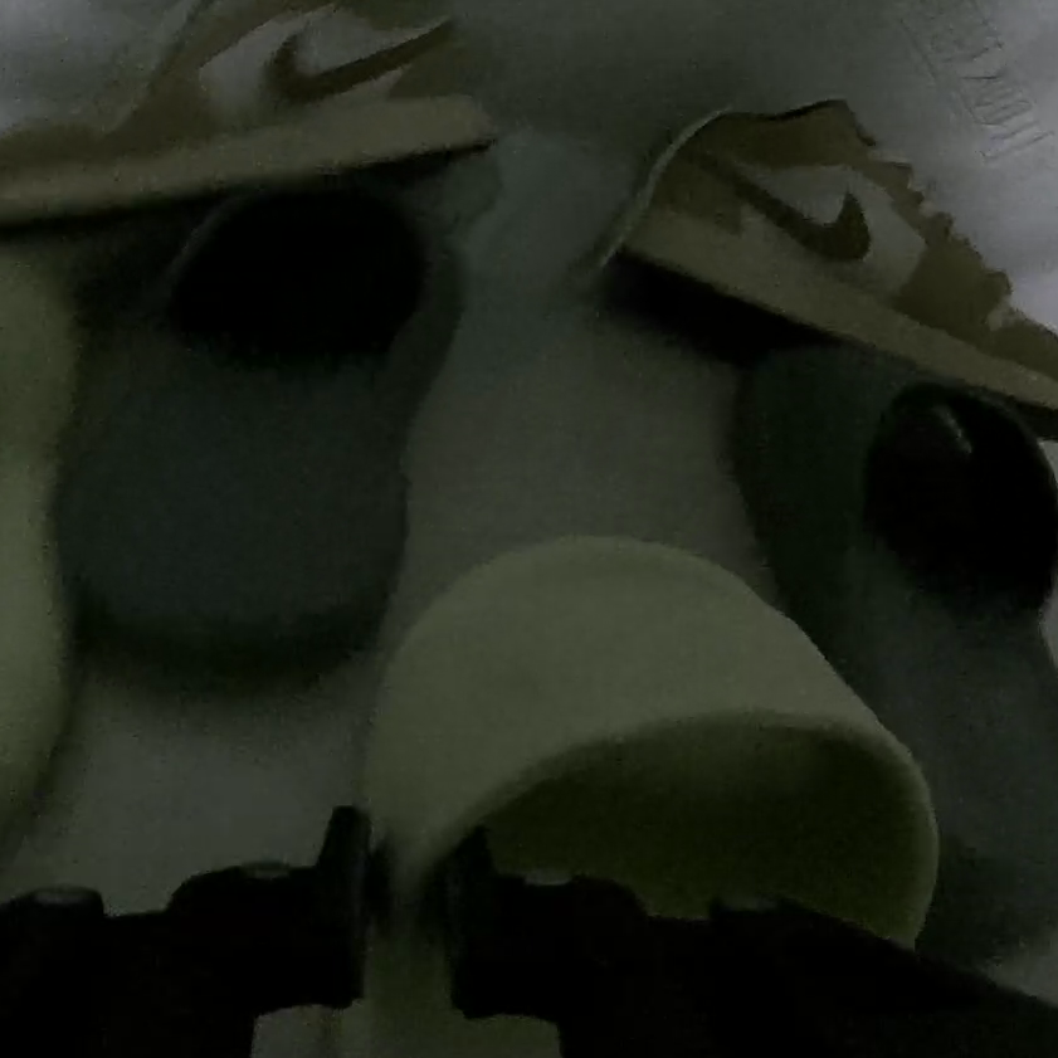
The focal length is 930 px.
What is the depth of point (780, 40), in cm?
34.2
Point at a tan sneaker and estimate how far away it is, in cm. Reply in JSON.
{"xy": [786, 213], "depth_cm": 34.3}
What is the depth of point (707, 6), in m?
0.34
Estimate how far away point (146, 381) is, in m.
0.27
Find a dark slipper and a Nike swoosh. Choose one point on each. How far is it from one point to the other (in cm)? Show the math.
Dark slipper: pixel (235, 497), depth: about 25.1 cm
Nike swoosh: pixel (291, 83), depth: about 32.2 cm
Offset in the image plane: about 17.4 cm
Depth offset = 32.2 - 25.1 = 7.1 cm
Straight-line distance = sqrt(offset in the image plane^2 + depth offset^2) = sqrt(17.4^2 + 7.1^2) = 18.8 cm
